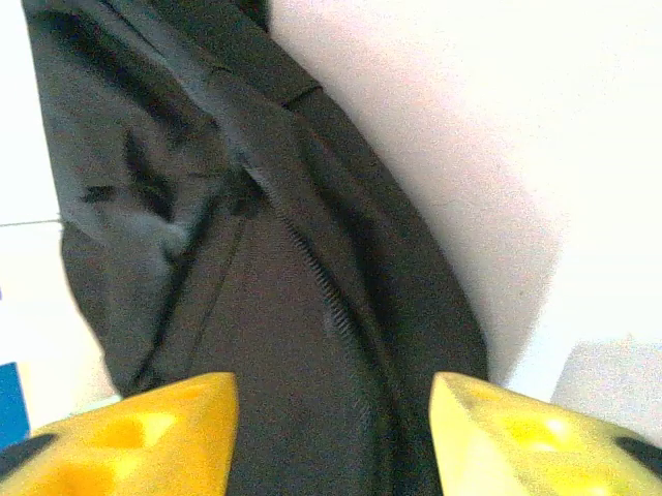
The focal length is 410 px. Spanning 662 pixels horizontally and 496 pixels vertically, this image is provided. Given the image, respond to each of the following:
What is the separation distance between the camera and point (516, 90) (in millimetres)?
152

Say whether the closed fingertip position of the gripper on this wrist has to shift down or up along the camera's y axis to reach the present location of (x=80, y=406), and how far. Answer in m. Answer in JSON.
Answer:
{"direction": "down", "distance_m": 0.244}

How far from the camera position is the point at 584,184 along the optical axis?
0.140 metres

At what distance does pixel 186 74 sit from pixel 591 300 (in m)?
0.176

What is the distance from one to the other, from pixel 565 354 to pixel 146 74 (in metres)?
0.249

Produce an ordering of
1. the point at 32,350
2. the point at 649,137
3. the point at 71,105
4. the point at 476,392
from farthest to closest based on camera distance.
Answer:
1. the point at 32,350
2. the point at 71,105
3. the point at 649,137
4. the point at 476,392

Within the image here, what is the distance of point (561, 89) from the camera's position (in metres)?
0.141

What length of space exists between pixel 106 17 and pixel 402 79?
0.161 meters

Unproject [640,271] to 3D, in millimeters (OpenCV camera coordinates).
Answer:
(102, 8, 132)

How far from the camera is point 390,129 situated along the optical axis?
0.648 feet

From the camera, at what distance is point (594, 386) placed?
148 mm

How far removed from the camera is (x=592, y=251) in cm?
14.2

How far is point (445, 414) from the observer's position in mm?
85

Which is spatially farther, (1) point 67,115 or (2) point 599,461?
(1) point 67,115

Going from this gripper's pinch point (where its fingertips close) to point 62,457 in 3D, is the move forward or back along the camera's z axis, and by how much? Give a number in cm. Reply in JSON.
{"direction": "back", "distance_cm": 3.5}

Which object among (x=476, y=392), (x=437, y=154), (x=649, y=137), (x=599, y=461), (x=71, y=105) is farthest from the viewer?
(x=71, y=105)

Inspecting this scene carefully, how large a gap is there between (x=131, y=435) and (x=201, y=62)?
5.57 inches

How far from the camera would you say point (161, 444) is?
62 mm

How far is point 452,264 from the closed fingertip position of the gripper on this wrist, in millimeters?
109

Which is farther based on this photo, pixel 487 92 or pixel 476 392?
pixel 487 92

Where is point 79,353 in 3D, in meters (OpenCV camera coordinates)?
(-0.451, 0.191, 0.727)

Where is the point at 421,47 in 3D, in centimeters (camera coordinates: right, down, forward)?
(4.1, -8.9, 17.8)

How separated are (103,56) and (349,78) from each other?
15.0 centimetres

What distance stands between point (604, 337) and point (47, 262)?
86.6 centimetres

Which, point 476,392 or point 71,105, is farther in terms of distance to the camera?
point 71,105

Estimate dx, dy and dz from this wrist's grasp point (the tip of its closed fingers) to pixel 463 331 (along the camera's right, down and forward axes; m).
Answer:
(0.053, 0.000, 0.069)

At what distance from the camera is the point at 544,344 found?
0.520 feet
